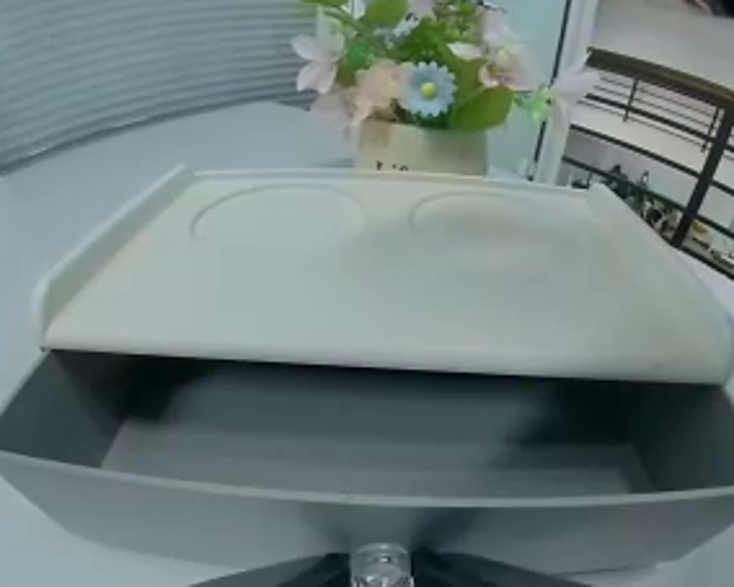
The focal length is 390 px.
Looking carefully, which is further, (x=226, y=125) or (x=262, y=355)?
(x=226, y=125)

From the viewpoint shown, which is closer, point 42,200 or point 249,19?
point 42,200

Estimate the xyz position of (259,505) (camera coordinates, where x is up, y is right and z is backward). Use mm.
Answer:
(-58, -31, -95)

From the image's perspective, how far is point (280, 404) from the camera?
0.17 metres

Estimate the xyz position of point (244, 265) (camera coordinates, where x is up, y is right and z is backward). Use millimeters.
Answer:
(12, -46, -146)

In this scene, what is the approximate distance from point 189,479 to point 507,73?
30.4 cm

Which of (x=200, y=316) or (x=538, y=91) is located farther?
(x=538, y=91)

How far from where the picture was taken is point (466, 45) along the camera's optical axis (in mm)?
263

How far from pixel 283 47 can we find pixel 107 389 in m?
0.96

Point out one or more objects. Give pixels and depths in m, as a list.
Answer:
- white lid (381, 270): 0.144 m

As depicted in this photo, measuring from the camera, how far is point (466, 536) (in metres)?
0.10

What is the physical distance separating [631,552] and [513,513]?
6.2 cm

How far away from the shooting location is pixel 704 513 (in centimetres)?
9.3

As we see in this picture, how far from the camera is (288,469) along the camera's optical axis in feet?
0.46

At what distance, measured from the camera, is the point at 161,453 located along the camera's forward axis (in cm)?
14.5

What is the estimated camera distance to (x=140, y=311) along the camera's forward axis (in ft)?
0.41

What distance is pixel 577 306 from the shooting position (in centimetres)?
12.8

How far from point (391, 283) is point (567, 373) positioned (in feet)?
0.21
